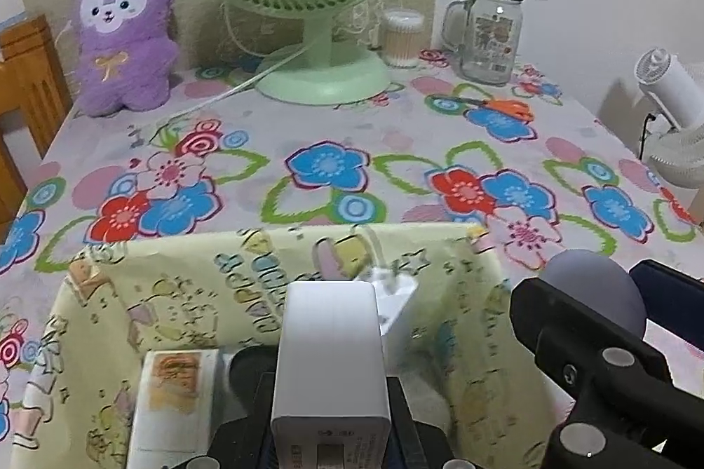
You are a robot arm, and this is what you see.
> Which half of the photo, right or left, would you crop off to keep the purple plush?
right
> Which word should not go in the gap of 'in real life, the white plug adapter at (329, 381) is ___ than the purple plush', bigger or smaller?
bigger
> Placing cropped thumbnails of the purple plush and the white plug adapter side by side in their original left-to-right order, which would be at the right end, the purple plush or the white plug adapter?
the white plug adapter
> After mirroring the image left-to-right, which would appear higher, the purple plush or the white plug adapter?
the purple plush
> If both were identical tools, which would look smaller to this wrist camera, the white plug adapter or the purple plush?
the purple plush
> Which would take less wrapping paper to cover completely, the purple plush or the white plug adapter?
the white plug adapter
